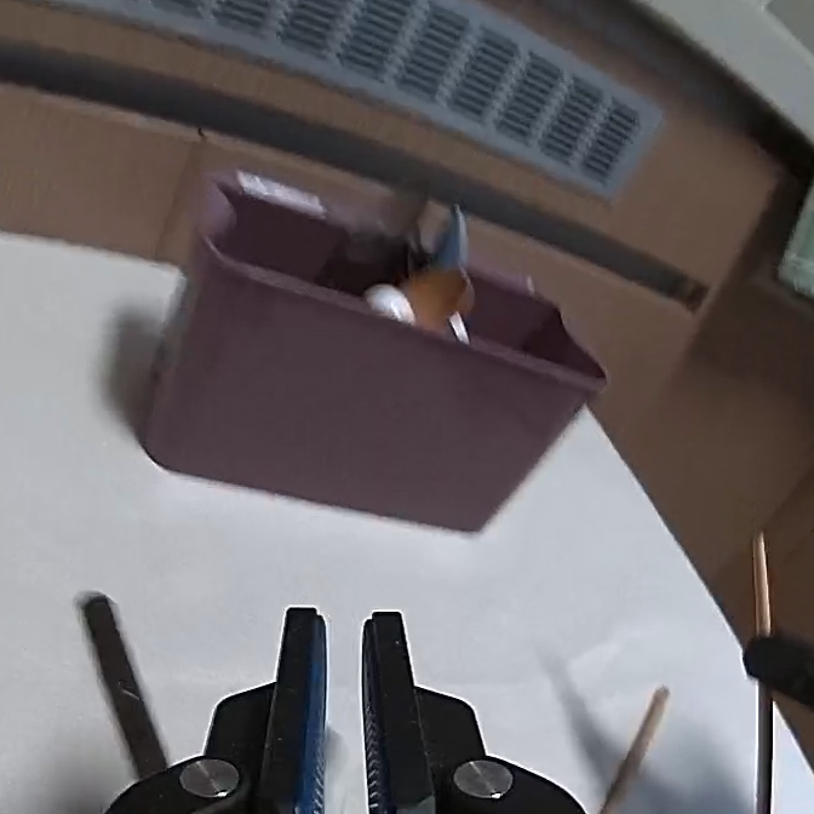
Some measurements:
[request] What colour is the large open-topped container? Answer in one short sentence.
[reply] The container is a dull purple.
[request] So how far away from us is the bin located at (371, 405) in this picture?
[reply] The distance between the camera and the bin located at (371, 405) comes out to 30.6 centimetres.
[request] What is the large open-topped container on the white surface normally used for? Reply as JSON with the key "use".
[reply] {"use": "holding or storing items"}
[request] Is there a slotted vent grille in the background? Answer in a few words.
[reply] Yes, there is.
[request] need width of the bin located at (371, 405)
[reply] The width across the bin located at (371, 405) works out to 12.3 centimetres.
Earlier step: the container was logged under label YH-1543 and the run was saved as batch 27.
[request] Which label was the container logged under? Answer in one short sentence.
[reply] The container was logged under label YH-1543.
